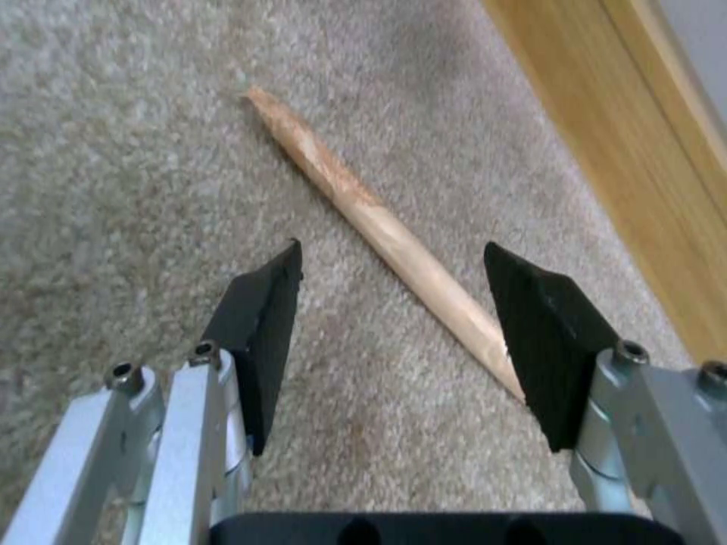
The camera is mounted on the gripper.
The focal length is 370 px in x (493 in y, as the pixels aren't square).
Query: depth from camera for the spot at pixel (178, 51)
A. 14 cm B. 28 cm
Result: A. 14 cm
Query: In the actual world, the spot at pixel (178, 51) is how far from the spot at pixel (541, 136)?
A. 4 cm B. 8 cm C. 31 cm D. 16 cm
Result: C. 31 cm
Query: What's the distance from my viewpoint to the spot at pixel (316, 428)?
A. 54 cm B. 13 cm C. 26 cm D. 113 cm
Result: B. 13 cm
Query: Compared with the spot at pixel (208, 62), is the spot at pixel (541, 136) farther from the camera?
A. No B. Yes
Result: B. Yes
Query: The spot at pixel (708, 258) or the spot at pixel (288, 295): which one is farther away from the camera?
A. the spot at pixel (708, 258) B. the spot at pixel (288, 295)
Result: A. the spot at pixel (708, 258)
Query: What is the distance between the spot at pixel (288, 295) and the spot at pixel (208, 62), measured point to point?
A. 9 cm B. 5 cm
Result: A. 9 cm
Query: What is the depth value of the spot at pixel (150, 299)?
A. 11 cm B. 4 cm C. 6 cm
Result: A. 11 cm
